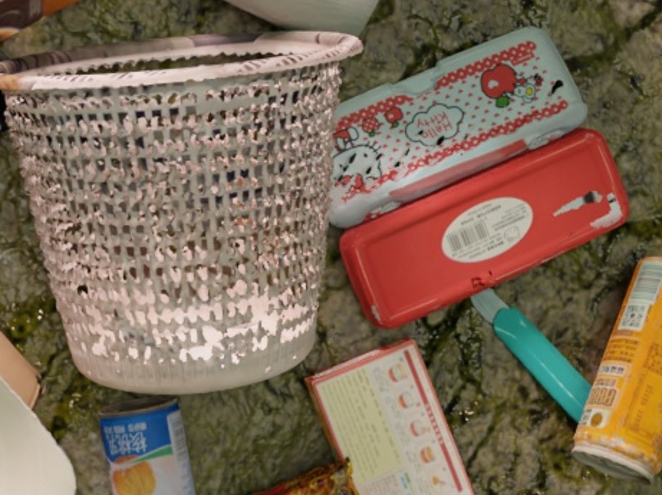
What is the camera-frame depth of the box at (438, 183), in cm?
89.2
